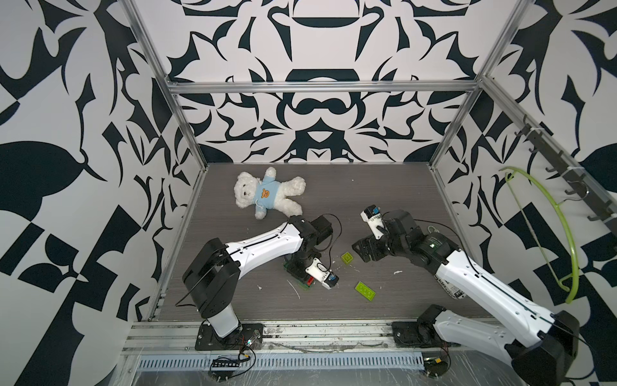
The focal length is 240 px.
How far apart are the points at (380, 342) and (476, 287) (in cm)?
41.1
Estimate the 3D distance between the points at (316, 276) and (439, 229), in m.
0.59
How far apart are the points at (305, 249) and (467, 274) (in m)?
0.35
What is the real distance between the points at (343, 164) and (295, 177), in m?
0.36
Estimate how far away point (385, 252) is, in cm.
65.7
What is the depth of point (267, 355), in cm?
72.4
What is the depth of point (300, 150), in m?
1.22
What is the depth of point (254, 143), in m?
1.18
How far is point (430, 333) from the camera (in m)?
0.66
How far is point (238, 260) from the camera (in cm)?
46.3
